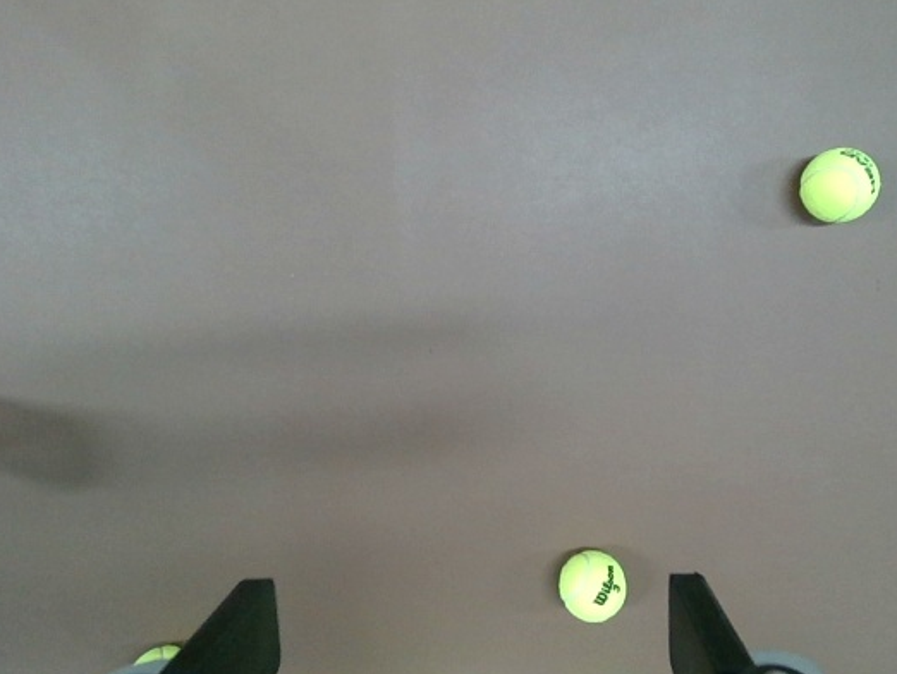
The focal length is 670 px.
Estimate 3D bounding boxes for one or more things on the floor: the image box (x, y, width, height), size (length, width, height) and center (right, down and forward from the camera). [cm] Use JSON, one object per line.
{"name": "yellow tennis ball", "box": [799, 148, 83, 76], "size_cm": [6.4, 6.1, 5.5], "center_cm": [35.1, -13.9, 57.4]}
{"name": "yellow tennis ball", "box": [558, 550, 69, 72], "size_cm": [6.1, 6.0, 6.2], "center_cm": [14.4, 24.5, 66.1]}

